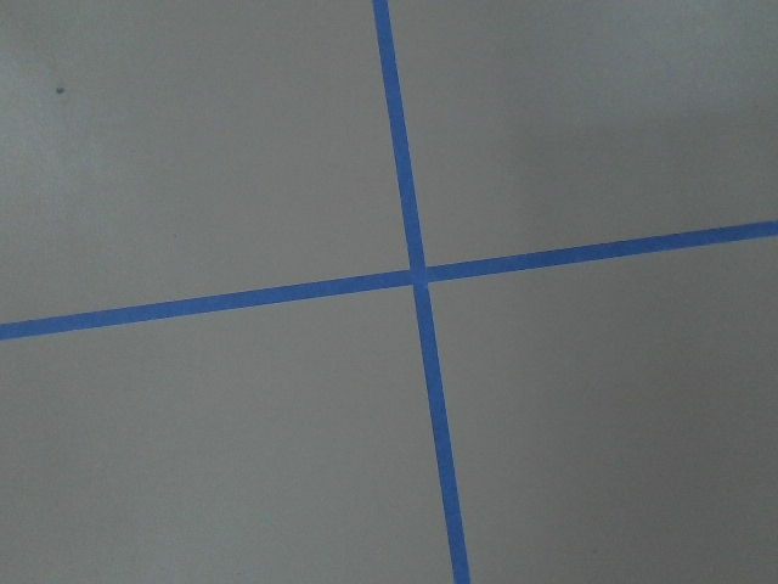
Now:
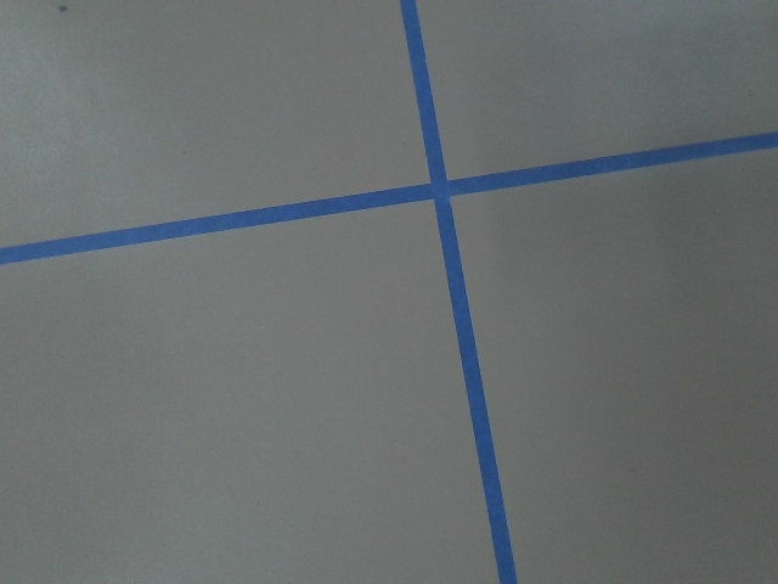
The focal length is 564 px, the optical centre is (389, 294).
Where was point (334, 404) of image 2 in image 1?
[313, 481]
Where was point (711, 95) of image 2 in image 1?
[685, 188]
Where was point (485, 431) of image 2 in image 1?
[455, 511]
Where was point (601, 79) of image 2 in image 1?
[578, 170]
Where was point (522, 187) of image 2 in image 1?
[497, 276]
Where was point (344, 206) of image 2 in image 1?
[326, 290]
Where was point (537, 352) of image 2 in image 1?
[508, 436]
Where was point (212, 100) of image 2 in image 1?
[202, 184]
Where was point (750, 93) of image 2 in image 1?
[724, 186]
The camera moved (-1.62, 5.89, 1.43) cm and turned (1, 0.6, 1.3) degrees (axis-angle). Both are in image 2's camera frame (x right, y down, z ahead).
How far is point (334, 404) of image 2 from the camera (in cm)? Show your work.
Same point in image 1: (313, 481)
Lens distortion: small
With the camera's turn undone = (313, 481) rotated by (-1, -0.6, -1.3) degrees = (311, 494)
Shift in y = 494 - 404 = 90 px
Pixels from centre = 494 - 294 = 200 px
Depth = (focal length * move down - pixels from centre * move ahead) / shift = (564 * 5.89 - 200 * 1.43) / 90 = (3321.96 - 286) / 90 = 3035.96 / 90 = 33.7 cm
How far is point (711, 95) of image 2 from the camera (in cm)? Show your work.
Same point in image 1: (685, 188)
Lens distortion: small
With the camera's turn undone = (685, 188) rotated by (-1, -0.6, -1.3) degrees = (674, 192)
Shift in y = 192 - 95 = 97 px
Pixels from centre = 192 - 294 = -102 px
Depth = (focal length * move down - pixels from centre * move ahead) / shift = (564 * 5.89 - (-102) * 1.43) / 97 = (3321.96 - (-145.86)) / 97 = 3467.82 / 97 = 35.8 cm
